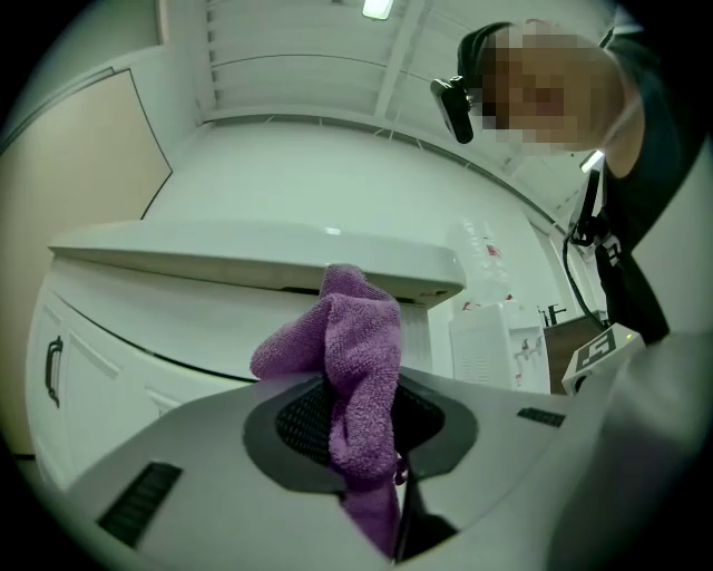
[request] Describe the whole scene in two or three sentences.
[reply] A fuzzy purple cloth hangs at the gripper in the middle of a wide, fisheye view. Behind it are a white counter and cabinets with a dark handle, set against a pale wall. A person in a dark cap and dark top, with the face blurred out, leans in at the upper right beneath a ceiling with bright lights.
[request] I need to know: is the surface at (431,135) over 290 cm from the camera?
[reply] Nope.
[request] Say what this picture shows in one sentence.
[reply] A fisheye view shows a purple cloth held at the gripper in a white room, with a person wearing a dark cap at the upper right.
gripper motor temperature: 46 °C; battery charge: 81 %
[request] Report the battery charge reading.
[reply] The battery charge is 81 %.
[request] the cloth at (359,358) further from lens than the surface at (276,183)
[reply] Nope.
